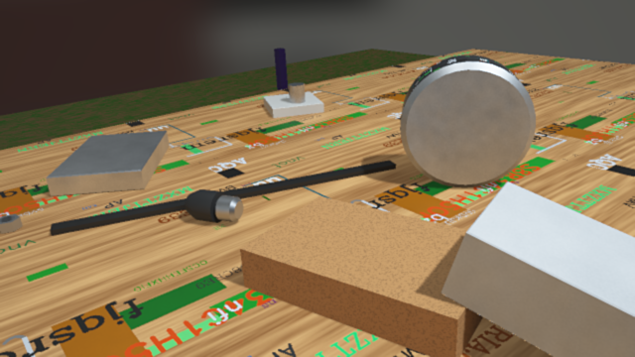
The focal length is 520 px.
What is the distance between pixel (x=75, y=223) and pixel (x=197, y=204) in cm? 7.9 centimetres
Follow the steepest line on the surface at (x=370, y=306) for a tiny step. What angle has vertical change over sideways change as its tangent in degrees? 90 deg
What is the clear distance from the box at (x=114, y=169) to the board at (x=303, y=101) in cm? 11.9 centimetres
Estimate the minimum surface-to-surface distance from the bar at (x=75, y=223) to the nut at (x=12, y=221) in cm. 2.3 centimetres
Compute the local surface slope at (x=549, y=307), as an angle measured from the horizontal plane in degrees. 90 deg
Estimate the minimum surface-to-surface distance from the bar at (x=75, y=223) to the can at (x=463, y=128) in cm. 1.9 centimetres
